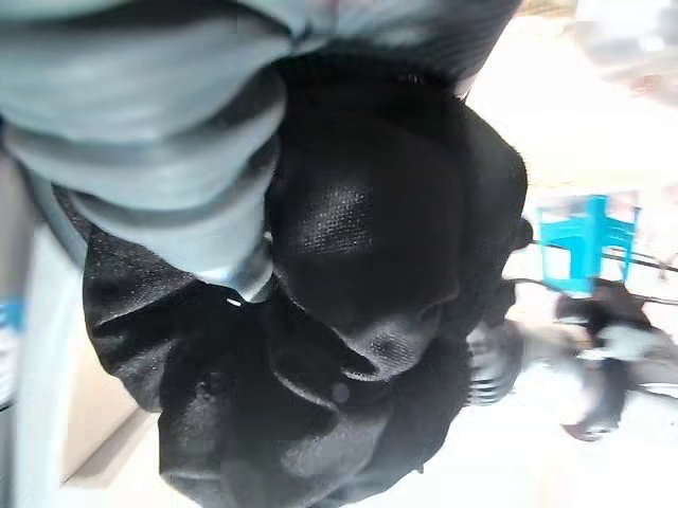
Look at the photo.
Operator: what depth is the surface at (667, 382) at
(Unit: cm)
Robot: 22.2
Operator: What's the camera depth reading for the surface at (493, 269)? (Unit: cm)
Robot: 9.5
Operator: Depth of the surface at (207, 252) from the viewer? (Unit: cm)
Robot: 7.2
Operator: Tell me the distance from the viewpoint to the surface at (277, 151). (Unit: cm)
Robot: 6.9
Operator: From where the camera stands, is the surface at (559, 338) or the surface at (284, 235) closer?
Robot: surface at (284, 235)
Operator: distance from camera to the surface at (335, 83)? (Unit: cm)
Robot: 7.2
